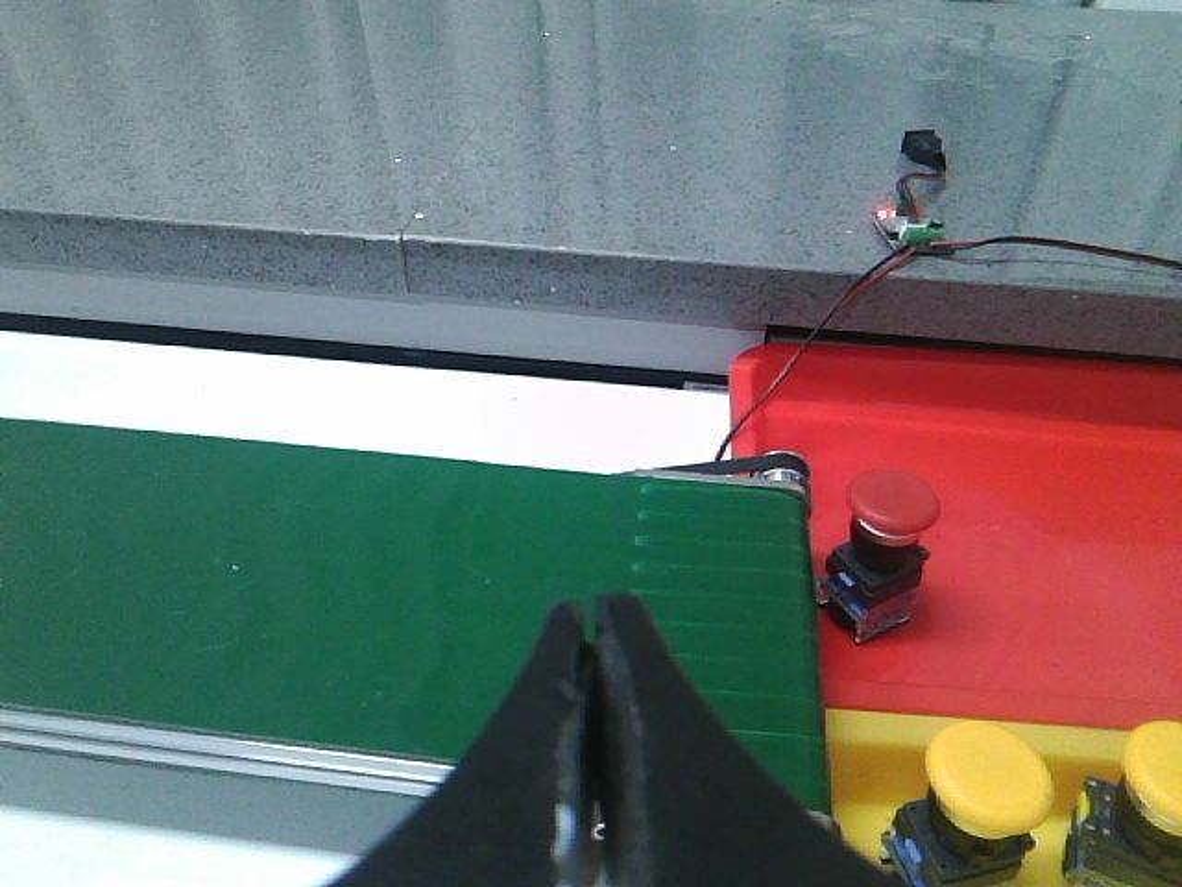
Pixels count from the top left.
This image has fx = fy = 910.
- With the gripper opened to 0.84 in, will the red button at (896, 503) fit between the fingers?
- no
